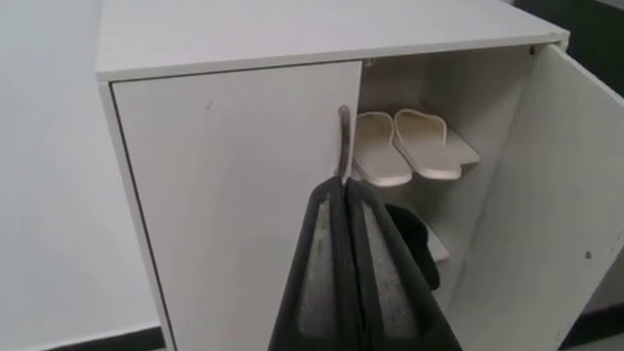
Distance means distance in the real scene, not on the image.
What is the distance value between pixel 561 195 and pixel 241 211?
41.1 centimetres

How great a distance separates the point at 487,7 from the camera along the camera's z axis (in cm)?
64.7

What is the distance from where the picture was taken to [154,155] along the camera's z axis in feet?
1.614

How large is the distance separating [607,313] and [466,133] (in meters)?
0.720

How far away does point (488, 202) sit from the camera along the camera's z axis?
758mm

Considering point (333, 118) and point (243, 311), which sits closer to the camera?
point (333, 118)

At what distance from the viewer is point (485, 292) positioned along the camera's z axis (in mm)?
796

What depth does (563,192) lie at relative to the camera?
608 millimetres

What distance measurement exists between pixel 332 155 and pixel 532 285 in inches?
14.53

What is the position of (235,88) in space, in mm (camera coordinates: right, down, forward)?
(-78, -88, 483)

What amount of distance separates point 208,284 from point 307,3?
39.3 centimetres

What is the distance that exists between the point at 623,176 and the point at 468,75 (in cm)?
31.5

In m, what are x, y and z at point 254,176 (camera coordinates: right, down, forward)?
(-0.068, 0.002, 0.553)

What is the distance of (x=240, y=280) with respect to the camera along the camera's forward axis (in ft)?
2.113

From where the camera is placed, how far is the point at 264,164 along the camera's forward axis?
547 mm

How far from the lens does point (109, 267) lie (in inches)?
36.71

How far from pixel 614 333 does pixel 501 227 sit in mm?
805

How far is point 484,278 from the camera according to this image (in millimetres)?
797

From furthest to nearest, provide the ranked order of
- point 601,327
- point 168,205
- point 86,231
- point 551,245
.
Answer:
point 601,327 > point 86,231 > point 551,245 > point 168,205

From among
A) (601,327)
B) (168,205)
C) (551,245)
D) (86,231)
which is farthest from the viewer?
(601,327)

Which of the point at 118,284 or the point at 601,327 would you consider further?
the point at 601,327

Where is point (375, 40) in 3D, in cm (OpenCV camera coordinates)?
(6.7, -14.5, 52.3)

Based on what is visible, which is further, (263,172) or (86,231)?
(86,231)
